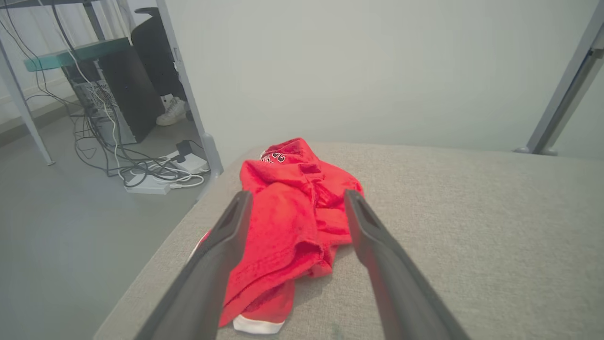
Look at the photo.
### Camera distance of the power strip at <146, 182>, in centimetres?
Approx. 100.2 cm.

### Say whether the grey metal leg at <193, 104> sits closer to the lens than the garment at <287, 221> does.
No.

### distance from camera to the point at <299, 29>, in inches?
Approx. 21.8 in.

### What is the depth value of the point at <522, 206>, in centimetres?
Approx. 26.2 cm.

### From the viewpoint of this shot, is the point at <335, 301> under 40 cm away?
Yes.

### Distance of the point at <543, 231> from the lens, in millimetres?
Approx. 230 mm.

